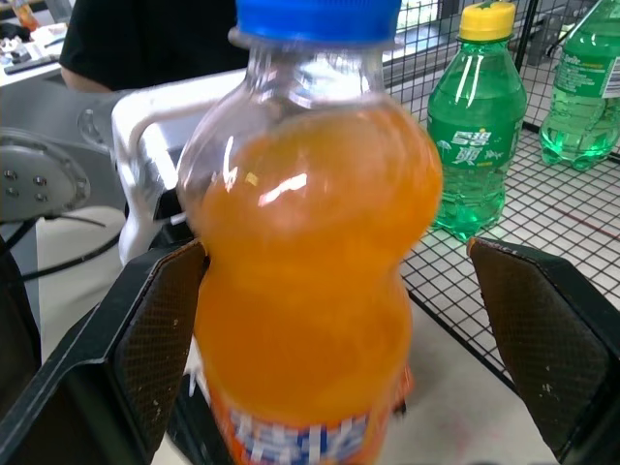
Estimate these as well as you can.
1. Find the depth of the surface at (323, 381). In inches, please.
3.9in.
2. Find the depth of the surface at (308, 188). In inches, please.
3.0in.
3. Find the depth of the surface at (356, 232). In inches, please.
3.1in.
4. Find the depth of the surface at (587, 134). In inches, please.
13.0in.
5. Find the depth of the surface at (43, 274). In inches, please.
12.6in.
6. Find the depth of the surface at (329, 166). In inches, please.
3.0in.
